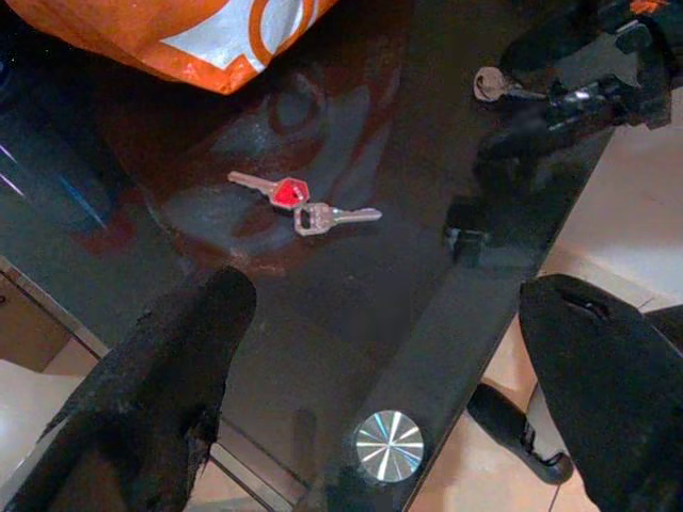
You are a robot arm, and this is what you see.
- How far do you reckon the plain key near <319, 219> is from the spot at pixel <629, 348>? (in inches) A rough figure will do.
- about 7 in
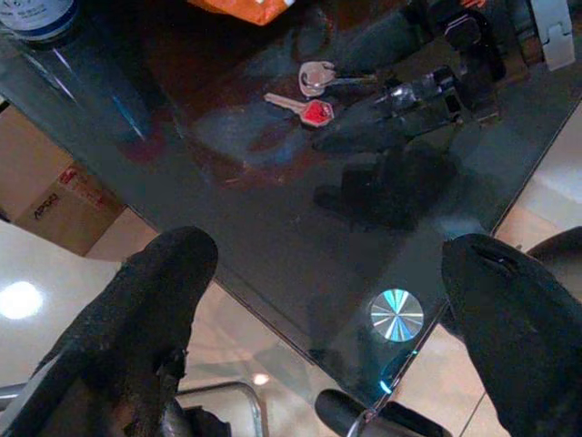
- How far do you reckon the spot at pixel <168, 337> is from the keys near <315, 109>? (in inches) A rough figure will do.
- about 8 in
